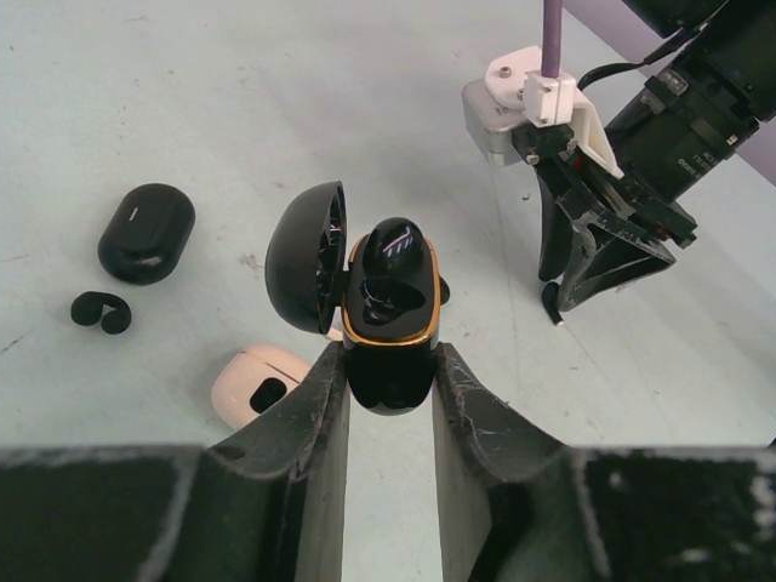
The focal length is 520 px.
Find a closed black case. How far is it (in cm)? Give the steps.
Pixel: (144, 229)
Endpoints: (112, 216), (182, 251)
Size in the image = sqrt((182 - 112)^2 + (251 - 216)^2) = 78 px
Real size ≈ 3.9 cm
Distance from the camera = focal length * real size / size in the image = 520 * 3.9 / 78 = 26.0 cm
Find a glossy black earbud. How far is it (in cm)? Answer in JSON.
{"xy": [392, 246], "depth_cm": 13.2}
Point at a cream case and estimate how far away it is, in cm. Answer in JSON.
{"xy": [257, 386], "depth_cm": 24.3}
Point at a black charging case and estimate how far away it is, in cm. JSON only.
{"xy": [391, 321], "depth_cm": 11.7}
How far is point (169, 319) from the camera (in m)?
0.274
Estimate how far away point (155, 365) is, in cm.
25.7
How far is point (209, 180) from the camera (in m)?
0.340
